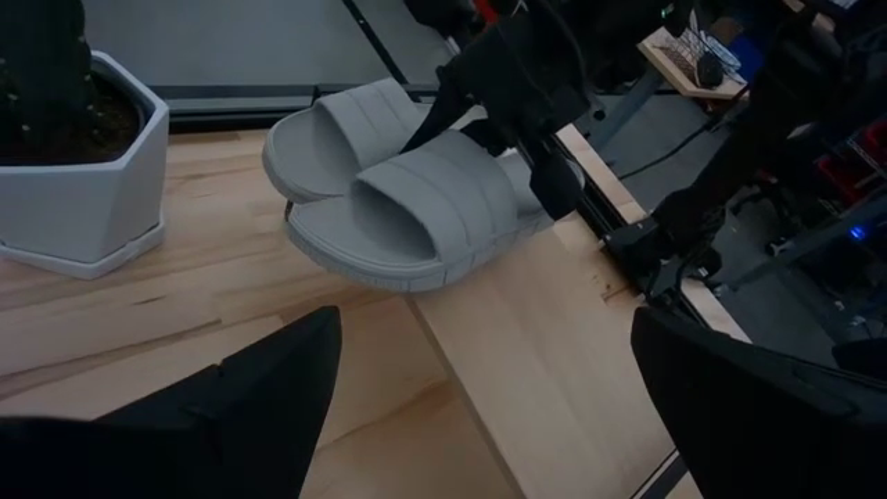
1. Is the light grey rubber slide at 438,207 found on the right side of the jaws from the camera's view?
no
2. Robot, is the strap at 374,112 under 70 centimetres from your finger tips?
yes
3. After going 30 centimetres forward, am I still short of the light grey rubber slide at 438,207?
no
